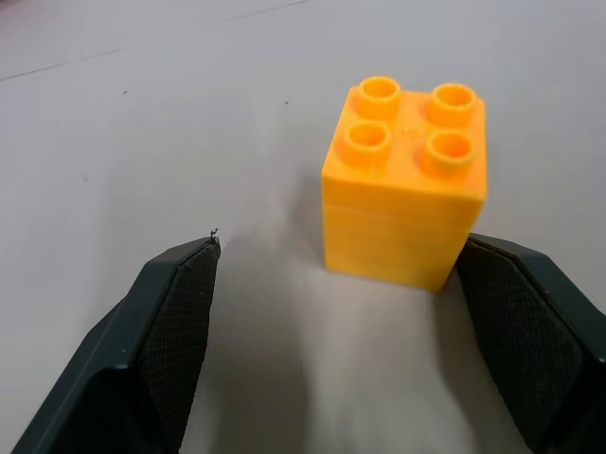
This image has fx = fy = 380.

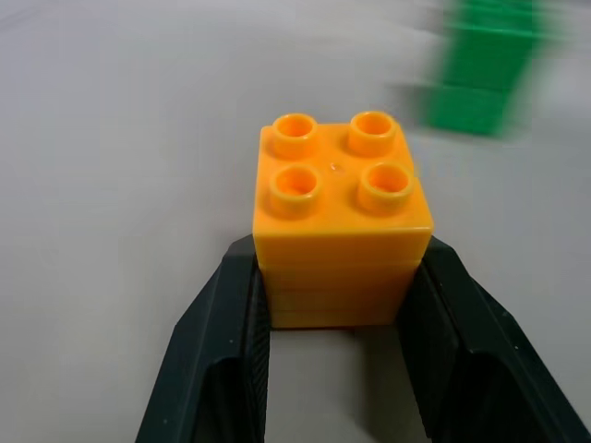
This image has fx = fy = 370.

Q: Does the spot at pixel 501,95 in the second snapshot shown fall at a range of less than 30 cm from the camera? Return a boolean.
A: True
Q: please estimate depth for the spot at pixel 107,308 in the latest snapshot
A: Close to 10 cm.
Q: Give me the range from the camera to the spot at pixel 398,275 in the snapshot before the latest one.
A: Maybe 10 cm.
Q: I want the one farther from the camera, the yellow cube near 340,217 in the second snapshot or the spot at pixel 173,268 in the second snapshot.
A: The spot at pixel 173,268 in the second snapshot lies farther out.
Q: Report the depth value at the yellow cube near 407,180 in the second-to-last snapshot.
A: It's roughly 8 cm from the lens.
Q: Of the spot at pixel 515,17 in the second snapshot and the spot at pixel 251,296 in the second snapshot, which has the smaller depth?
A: The nearer one is the spot at pixel 251,296 in the second snapshot.
